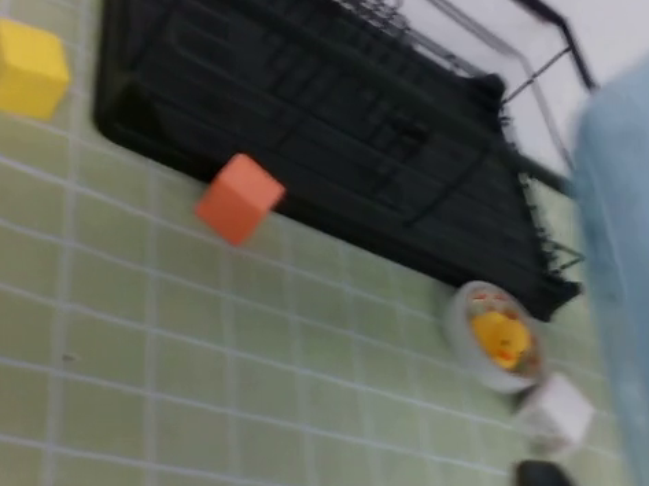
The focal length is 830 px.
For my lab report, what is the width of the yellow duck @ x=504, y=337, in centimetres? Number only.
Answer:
4.2
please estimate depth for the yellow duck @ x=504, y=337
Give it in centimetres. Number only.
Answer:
61.4
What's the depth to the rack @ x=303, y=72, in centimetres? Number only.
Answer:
68.7
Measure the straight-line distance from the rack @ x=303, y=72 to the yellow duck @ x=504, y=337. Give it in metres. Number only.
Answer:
0.277
